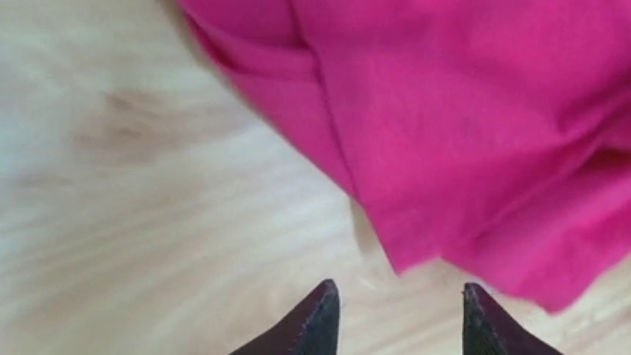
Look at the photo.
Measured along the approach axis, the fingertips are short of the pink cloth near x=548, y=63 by 13.8 centimeters.
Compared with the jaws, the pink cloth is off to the right.
